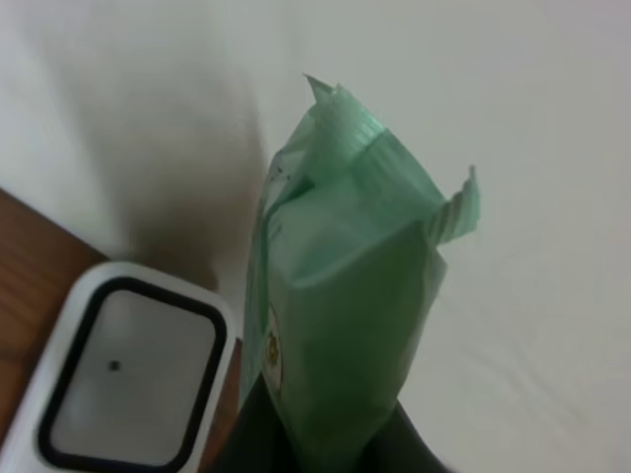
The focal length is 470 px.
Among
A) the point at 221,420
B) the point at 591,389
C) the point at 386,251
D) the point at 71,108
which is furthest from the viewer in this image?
the point at 591,389

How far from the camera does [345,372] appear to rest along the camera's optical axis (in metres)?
0.067

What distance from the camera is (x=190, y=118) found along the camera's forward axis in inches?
8.48

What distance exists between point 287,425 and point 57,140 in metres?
0.228

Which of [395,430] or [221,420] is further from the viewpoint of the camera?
[221,420]

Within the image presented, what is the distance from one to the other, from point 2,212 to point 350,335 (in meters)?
0.296

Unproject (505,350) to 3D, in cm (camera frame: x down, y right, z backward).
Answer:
(7.2, 12.1, -30.1)

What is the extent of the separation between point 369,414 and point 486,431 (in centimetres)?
36.9

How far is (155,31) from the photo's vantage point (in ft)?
0.618

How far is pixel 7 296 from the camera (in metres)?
0.270

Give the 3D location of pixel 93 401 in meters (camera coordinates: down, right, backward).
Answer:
(0.074, -0.099, -0.211)

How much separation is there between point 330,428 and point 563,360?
0.282 m

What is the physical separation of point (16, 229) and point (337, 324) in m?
0.291

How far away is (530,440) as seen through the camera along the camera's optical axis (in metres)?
0.379

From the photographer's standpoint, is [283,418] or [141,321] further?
[141,321]

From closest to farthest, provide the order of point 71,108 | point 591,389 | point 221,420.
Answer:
point 71,108 < point 221,420 < point 591,389

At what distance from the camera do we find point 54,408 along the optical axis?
20.0 centimetres

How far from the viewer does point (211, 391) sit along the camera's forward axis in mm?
244

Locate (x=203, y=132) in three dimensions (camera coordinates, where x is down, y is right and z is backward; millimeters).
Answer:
(-49, -52, -220)

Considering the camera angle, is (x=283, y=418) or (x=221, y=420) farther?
(x=221, y=420)

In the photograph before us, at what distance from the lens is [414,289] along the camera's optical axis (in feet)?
0.209

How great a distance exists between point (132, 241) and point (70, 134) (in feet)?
0.256

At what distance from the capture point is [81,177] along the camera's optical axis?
0.258m
